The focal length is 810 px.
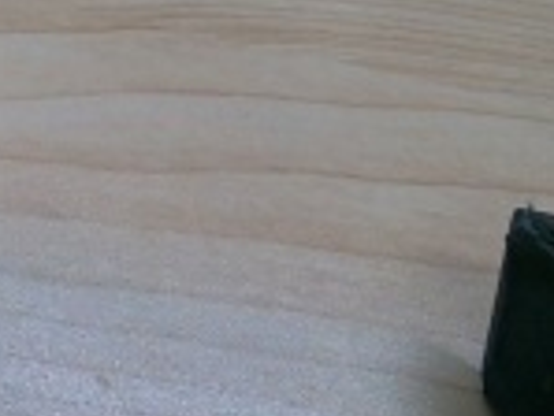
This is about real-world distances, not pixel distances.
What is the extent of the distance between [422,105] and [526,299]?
0.055 m

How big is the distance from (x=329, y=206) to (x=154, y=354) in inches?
1.40

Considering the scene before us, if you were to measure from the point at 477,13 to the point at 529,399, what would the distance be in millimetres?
84

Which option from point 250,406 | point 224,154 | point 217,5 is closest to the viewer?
point 250,406

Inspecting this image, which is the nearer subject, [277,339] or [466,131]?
[277,339]

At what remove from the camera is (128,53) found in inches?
5.31

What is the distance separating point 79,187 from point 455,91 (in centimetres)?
6.4

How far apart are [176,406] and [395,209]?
4.5 cm

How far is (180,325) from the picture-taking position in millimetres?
104

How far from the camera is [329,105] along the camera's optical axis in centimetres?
13.4

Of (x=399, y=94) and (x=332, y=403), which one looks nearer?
(x=332, y=403)

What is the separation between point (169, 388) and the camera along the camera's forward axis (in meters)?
0.099

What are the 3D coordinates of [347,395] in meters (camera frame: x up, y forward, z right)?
(-0.023, 0.103, 0.008)

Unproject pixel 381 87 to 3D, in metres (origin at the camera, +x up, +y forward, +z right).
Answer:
(0.020, 0.139, 0.016)

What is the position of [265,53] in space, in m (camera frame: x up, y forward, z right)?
(0.026, 0.140, -0.002)

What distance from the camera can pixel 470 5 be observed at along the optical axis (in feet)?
0.512

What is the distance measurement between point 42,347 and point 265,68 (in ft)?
0.205

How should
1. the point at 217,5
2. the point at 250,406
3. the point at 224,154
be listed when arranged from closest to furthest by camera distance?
the point at 250,406, the point at 224,154, the point at 217,5

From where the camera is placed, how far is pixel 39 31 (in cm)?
13.5

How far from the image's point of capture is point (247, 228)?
116 mm

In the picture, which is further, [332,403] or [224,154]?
[224,154]

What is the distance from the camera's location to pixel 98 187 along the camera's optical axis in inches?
4.58

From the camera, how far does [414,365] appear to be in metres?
0.107
